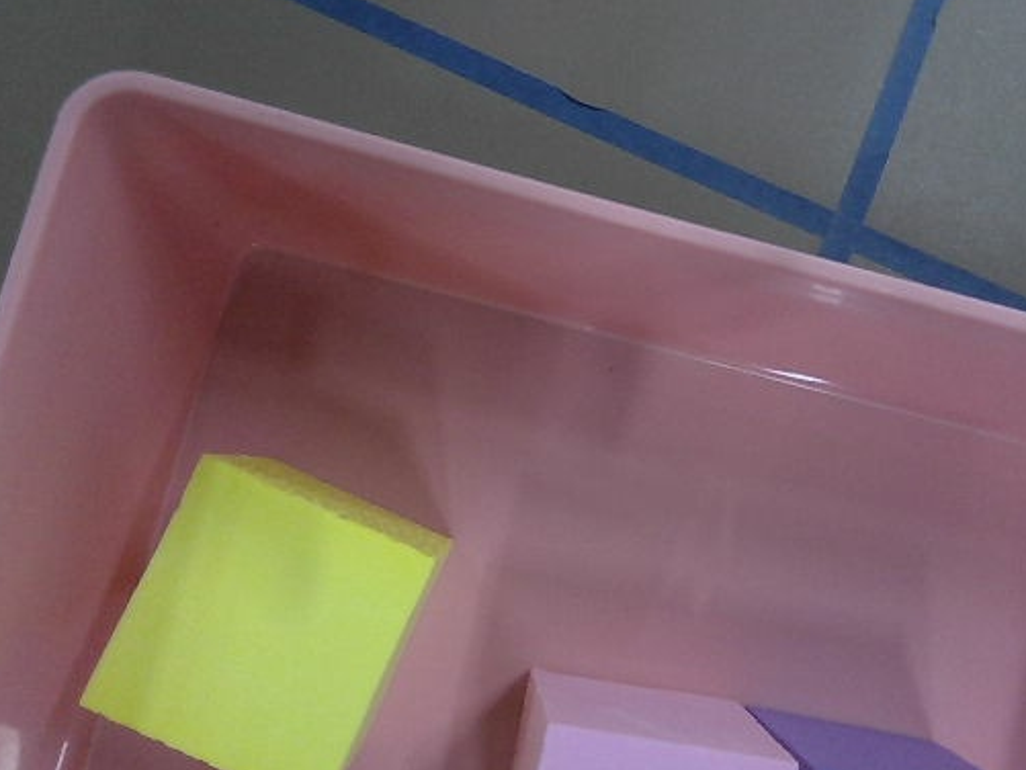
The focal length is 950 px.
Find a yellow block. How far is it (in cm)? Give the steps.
Position in the image: (248, 658)
Endpoints: (147, 568), (387, 678)
Size in the image = sqrt((387 - 147)^2 + (678 - 568)^2) = 264 px
Actual size: about 6.2 cm
Depth = focal length * actual size / size in the image = 950 * 6.2 / 264 = 22.3 cm
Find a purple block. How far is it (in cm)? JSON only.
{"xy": [623, 768], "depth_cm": 22.9}
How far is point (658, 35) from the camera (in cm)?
31.1
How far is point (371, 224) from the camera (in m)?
0.248
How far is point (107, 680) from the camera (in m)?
0.220
